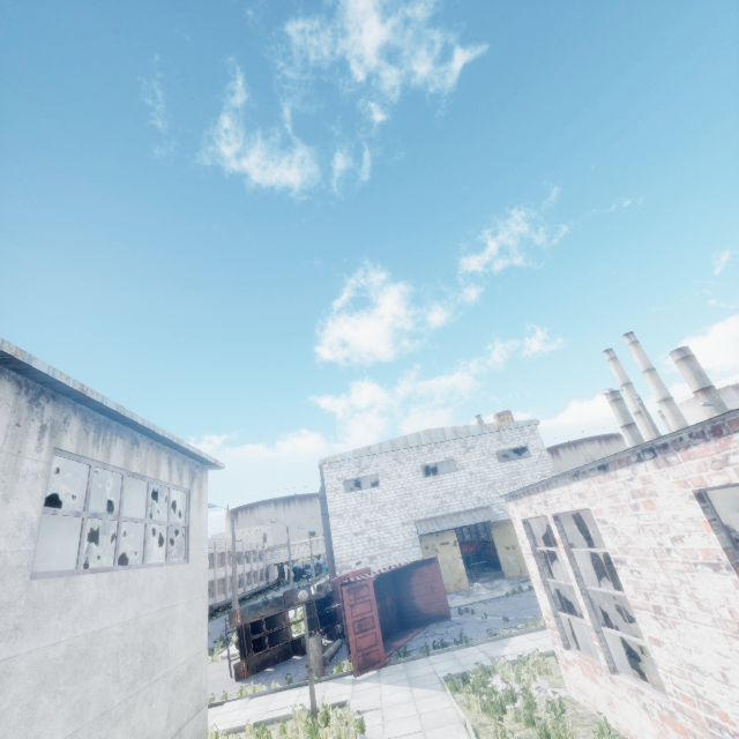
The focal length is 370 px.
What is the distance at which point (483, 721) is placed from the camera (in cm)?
923

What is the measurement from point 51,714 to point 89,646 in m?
1.02

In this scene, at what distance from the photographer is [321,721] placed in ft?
35.6

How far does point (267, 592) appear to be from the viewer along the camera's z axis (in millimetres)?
66125

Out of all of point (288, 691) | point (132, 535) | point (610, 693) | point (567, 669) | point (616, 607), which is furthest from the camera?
point (288, 691)

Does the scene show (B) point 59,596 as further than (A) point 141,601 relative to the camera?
No

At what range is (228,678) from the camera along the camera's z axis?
17.7 m

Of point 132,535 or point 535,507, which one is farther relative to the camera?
point 132,535

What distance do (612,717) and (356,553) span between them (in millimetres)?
21619

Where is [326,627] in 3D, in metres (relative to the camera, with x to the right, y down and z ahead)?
(-2.42, 14.43, 20.66)

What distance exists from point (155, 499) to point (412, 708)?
10.3m

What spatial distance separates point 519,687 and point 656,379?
79.0 metres

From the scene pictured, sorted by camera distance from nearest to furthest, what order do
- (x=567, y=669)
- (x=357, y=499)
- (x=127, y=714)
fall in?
1. (x=127, y=714)
2. (x=567, y=669)
3. (x=357, y=499)

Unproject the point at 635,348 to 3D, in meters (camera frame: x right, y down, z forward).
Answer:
(53.12, -4.26, 73.75)

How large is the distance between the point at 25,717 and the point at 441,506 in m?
26.7

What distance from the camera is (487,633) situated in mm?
15438

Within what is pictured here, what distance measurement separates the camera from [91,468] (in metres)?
7.50

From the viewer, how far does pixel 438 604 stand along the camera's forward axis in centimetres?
2023

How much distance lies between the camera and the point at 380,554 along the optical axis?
27578mm

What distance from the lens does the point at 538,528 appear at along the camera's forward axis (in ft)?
36.4

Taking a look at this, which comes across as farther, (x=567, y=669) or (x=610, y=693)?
(x=567, y=669)

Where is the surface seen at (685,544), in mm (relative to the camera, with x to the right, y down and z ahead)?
(4571, 2532, 5348)

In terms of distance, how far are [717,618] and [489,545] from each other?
1352 inches
